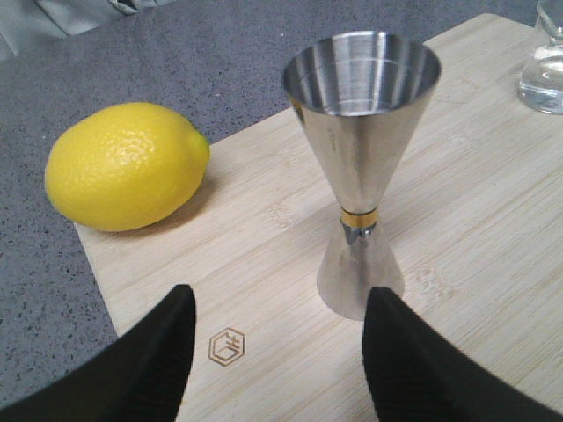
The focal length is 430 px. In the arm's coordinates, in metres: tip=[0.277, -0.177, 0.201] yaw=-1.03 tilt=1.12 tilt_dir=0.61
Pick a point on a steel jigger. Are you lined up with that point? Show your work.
Steel jigger: at (361, 168)
Where the gripper would land, going straight down: (300, 412)
Gap right in the picture ≈ 0.026 m
Gap up in the picture ≈ 0.044 m
Picture right, in the arm's axes = (cos(yaw), sin(yaw)) = (cos(-1.03), sin(-1.03)) = (0.515, -0.857)
Picture up, in the arm's axes = (-sin(yaw), cos(yaw)) = (0.857, 0.515)
Move = gap right × picture right + gap up × picture up = 0.026 × (0.515, -0.857) + 0.044 × (0.857, 0.515) = (0.051, 0.000) m
Goal = tip + move = (0.277, -0.177) + (0.051, 0.000) = (0.328, -0.177) m
Length of the move = √(0.051² + 0.000²) = 0.051 m
Lined up (within 0.02 m)? 0.051 ≥ 0.02, so no
